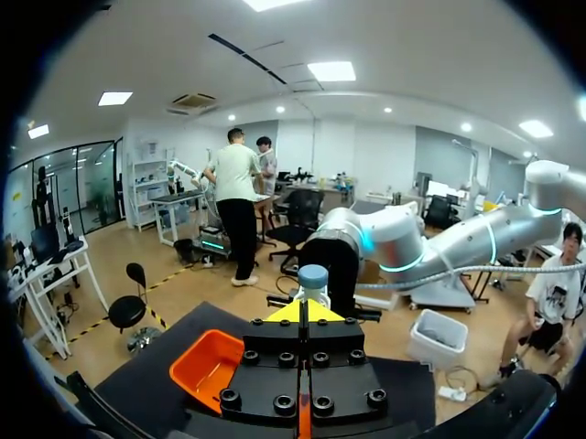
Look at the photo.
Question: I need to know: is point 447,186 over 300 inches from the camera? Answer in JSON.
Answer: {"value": false}

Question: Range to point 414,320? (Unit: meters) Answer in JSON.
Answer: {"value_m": 1.385}

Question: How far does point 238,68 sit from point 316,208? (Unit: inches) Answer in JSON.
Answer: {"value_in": 89.0}

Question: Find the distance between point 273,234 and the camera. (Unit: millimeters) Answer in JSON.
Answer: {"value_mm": 2138}

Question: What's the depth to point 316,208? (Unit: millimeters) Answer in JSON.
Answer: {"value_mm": 2267}

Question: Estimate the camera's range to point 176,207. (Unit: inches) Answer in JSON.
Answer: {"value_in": 135.6}

